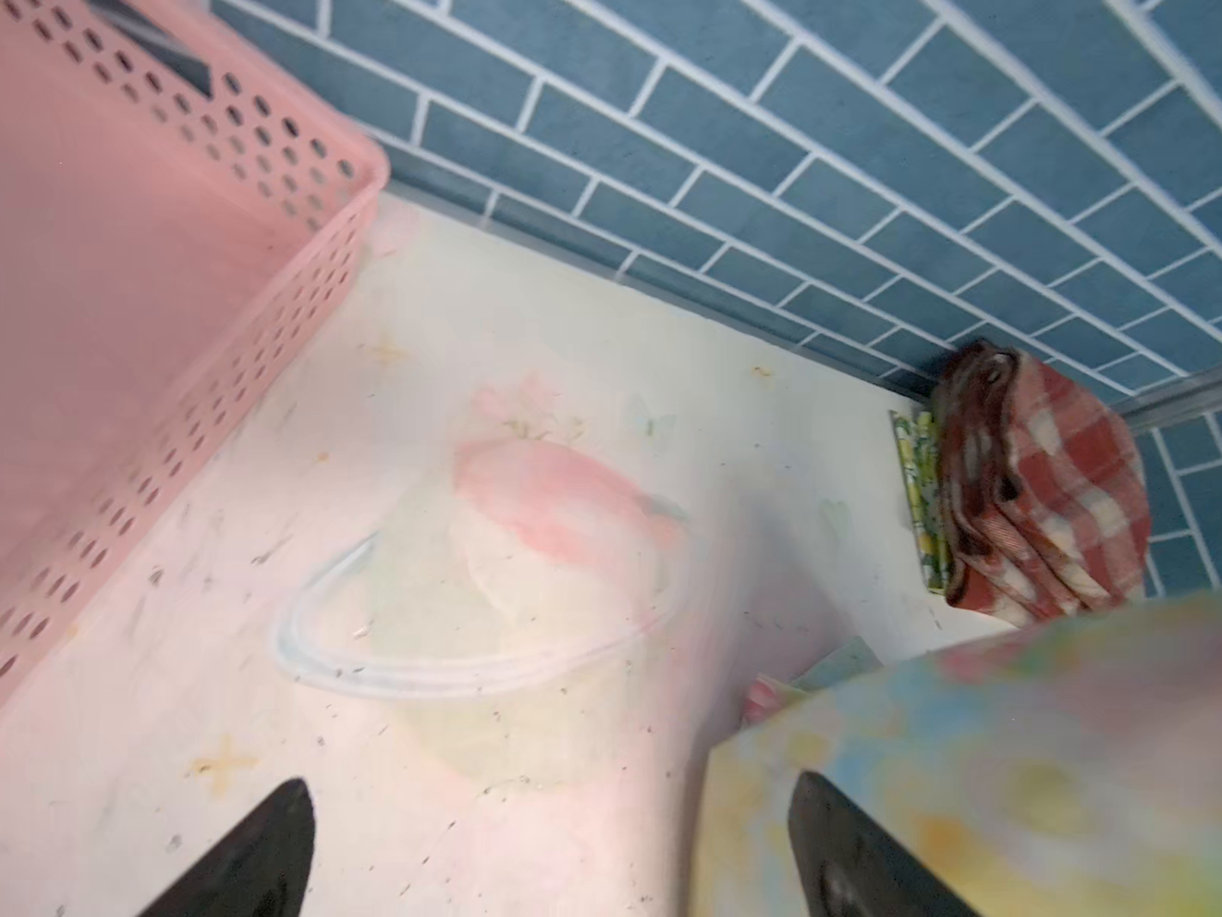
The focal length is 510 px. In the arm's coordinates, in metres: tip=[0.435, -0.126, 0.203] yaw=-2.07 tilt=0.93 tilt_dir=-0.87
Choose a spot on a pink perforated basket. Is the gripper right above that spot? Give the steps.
Pink perforated basket: at (101, 234)
Going straight down, the gripper lands at: (372, 746)
Gap right in the image ≈ -0.164 m
Gap up in the image ≈ 0.230 m
Image right, in the arm's axes = (cos(yaw), sin(yaw)) = (cos(-2.07), sin(-2.07)) = (-0.479, -0.878)
Image up, in the arm's axes = (-sin(yaw), cos(yaw)) = (0.878, -0.479)
Move = gap right · image right + gap up · image up = -0.164 · (-0.479, -0.878) + 0.230 · (0.878, -0.479) = (0.280, 0.034) m
Goal = tip + move = (0.435, -0.126) + (0.280, 0.034) = (0.715, -0.092) m
Length of the move = √(0.280² + 0.034²) = 0.282 m
Lined up (within 0.02 m)? 0.282 ≥ 0.02, so no
